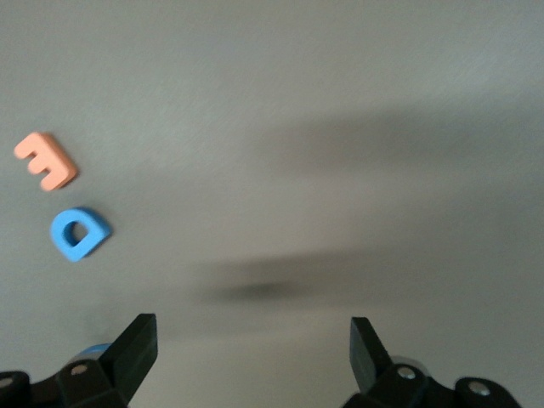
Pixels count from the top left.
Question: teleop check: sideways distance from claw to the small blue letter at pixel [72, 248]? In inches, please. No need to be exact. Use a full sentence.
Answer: The TCP must translate sideways to align with the small blue letter at pixel [72, 248], by 5 inches left.

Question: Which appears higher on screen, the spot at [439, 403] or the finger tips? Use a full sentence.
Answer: In the photo, the finger tips appear higher than the spot at [439, 403].

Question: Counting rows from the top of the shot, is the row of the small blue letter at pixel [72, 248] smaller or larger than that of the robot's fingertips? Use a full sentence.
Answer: The row number is smaller for the small blue letter at pixel [72, 248].

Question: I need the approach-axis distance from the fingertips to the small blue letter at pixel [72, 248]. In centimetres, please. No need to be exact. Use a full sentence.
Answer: Along the tool axis, the small blue letter at pixel [72, 248] sits beyond the tool tip by 4 centimetres.

